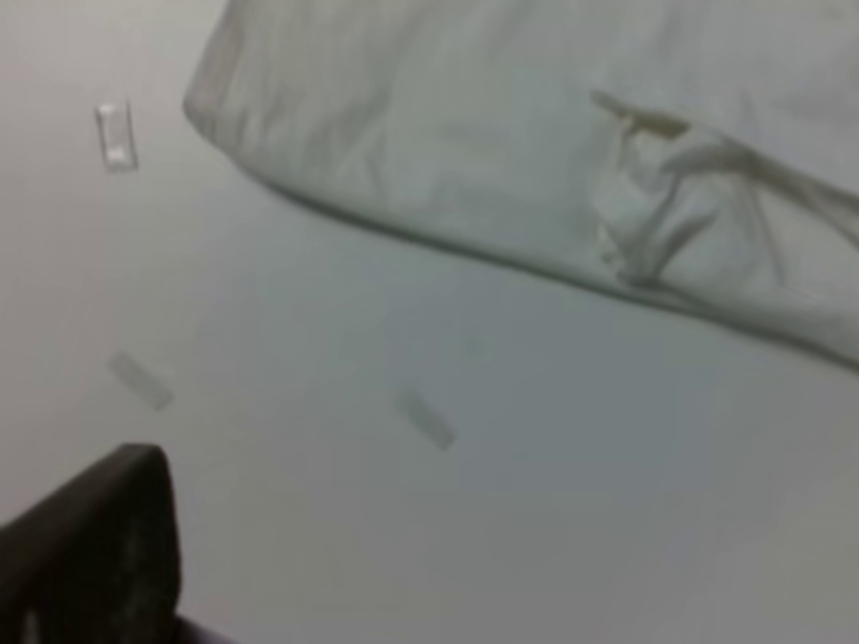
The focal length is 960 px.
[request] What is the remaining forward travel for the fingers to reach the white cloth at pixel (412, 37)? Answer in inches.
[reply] The axial distance from the jaws to the white cloth at pixel (412, 37) is 12 in.
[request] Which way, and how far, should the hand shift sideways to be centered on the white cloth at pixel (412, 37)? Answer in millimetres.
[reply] The left/right displacement of the white cloth at pixel (412, 37) relative to the tool tip is 44 mm left.
